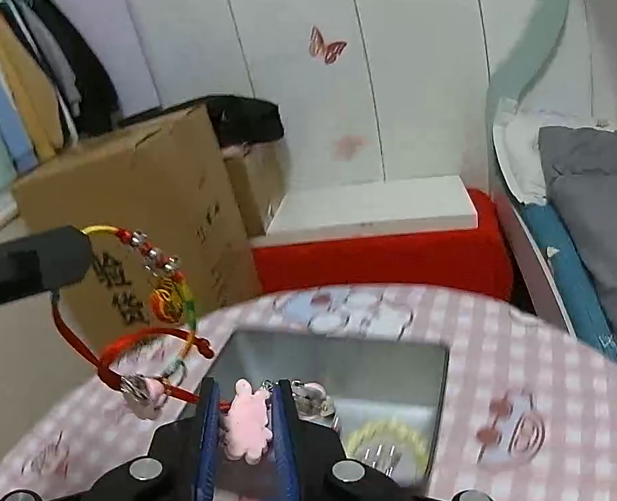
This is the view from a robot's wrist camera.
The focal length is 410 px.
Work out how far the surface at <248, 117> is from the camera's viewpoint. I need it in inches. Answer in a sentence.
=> The camera is separated from the surface at <248, 117> by 44.8 in.
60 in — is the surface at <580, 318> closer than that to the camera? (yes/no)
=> yes
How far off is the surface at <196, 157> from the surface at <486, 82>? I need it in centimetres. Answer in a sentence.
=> The straight-line distance between the surface at <486, 82> and the surface at <196, 157> is 94.2 cm.
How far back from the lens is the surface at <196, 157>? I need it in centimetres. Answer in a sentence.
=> The distance between the lens and the surface at <196, 157> is 92.1 cm.
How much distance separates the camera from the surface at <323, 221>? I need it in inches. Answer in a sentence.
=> The surface at <323, 221> appears at a camera distance of 48.9 in.
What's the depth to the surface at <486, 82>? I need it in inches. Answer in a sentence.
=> The depth of the surface at <486, 82> is 46.6 in.
